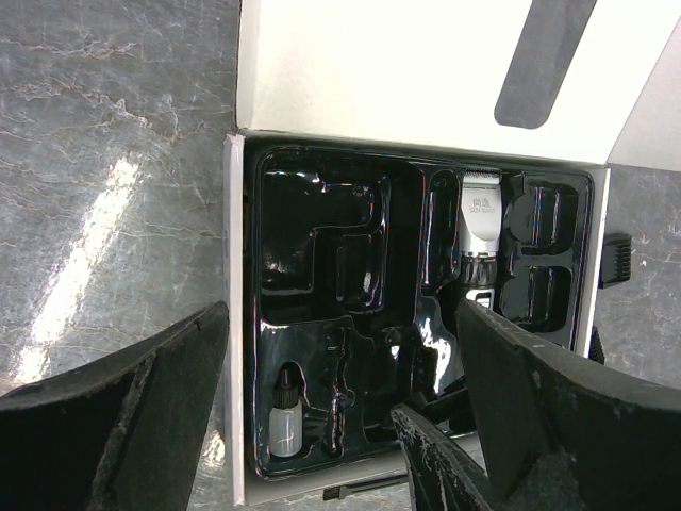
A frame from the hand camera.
how far is the small bottle from the camera along each axis (x right, y down, z forward)? give three numbers in inches.
=> [-1.4, 3.5, 9.6]
